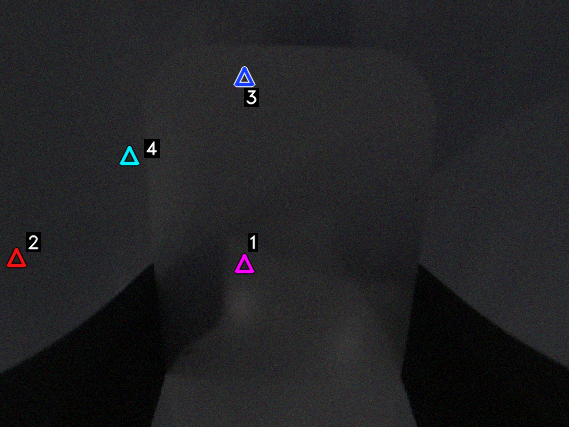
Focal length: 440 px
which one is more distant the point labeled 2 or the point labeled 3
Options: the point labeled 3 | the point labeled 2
the point labeled 2
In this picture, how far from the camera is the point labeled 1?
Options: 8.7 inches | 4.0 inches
4.0 inches
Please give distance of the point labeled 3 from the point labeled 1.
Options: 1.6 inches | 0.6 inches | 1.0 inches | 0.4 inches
1.6 inches
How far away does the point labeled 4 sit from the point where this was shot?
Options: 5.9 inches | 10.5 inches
5.9 inches
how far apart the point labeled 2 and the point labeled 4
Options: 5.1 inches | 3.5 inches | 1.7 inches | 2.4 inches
2.4 inches
